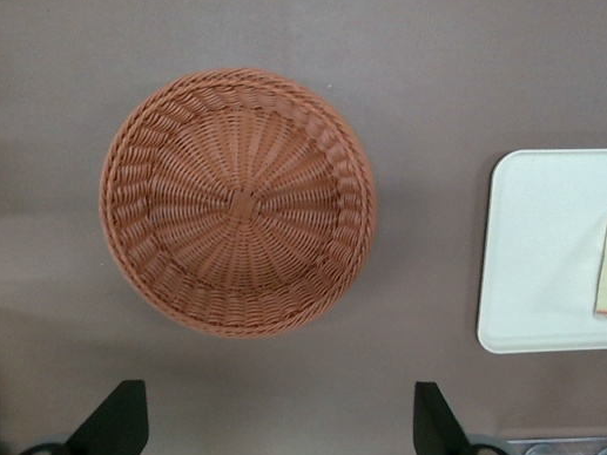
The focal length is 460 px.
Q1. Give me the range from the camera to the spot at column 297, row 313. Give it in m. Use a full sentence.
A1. From the viewpoint of this photo, the spot at column 297, row 313 is 0.522 meters away.

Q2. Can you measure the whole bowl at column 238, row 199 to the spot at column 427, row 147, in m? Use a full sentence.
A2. A straight line from the whole bowl at column 238, row 199 to the spot at column 427, row 147 would be 0.227 meters long.

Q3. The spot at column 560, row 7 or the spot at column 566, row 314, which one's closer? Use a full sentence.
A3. Of the spot at column 566, row 314 and the spot at column 560, row 7, the shallower in depth is the spot at column 560, row 7.

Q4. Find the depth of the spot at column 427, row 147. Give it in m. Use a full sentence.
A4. The spot at column 427, row 147 sits 0.528 meters from the camera.

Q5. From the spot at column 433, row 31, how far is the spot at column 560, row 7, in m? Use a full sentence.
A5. The straight-line distance between the spot at column 433, row 31 and the spot at column 560, row 7 is 0.141 meters.

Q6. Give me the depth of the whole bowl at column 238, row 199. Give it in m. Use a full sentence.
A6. The range from the camera to the whole bowl at column 238, row 199 is 0.524 meters.

